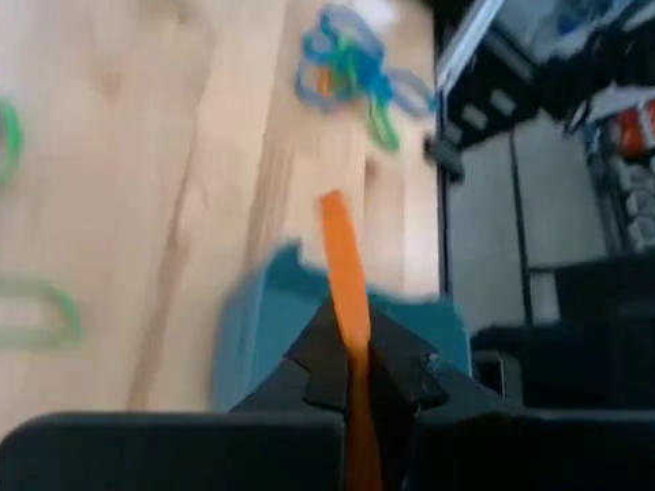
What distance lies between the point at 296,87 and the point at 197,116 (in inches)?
3.77

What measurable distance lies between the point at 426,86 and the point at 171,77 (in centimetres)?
28.3

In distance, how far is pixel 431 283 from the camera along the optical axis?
1.237ft

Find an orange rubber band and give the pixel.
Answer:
(341, 266)

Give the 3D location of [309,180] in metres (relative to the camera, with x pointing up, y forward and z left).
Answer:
(0.047, 0.320, 0.014)

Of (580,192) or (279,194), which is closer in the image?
(279,194)

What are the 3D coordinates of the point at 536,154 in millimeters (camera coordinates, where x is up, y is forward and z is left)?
(546, 2729, -1256)

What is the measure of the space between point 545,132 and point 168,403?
3.171m

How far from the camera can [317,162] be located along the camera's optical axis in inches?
12.99

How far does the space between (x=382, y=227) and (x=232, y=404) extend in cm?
20.5

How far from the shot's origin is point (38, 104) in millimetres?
215

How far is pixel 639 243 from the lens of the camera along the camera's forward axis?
2881 mm

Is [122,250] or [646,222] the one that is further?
[646,222]

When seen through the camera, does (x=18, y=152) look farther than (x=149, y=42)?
No

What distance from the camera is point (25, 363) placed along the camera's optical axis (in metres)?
0.181

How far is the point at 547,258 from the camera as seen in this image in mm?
2421

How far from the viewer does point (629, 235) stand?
2.932 meters

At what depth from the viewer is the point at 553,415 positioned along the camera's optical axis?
0.037 meters
